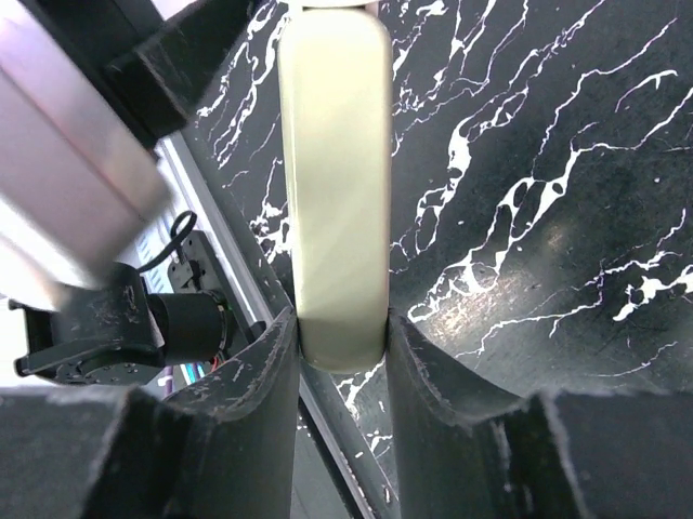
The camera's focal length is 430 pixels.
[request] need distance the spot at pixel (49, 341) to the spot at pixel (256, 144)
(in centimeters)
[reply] 22.6 centimeters or so.
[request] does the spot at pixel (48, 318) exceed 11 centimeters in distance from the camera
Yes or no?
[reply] Yes
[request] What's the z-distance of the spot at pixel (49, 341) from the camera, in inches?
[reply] About 10.8 inches from the camera.
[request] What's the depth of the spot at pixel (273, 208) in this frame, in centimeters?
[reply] I'd say 37.0 centimeters.
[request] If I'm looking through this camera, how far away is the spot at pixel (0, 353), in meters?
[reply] I'd estimate 0.267 meters.
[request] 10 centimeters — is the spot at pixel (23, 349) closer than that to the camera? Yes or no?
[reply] No
